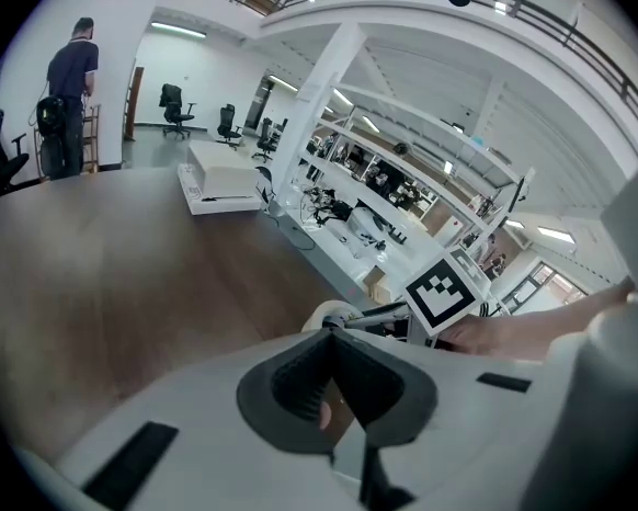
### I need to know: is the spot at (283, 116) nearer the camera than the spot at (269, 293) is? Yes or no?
No.

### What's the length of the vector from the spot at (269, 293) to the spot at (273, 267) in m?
About 0.07 m.

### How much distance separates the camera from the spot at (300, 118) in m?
About 1.51 m.

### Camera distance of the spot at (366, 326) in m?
About 0.22 m.

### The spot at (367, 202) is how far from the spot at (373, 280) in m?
About 0.87 m.

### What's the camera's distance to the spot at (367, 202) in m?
About 1.39 m.

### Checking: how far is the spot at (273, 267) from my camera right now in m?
About 0.34 m.

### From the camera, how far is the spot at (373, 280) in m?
About 1.79 m.

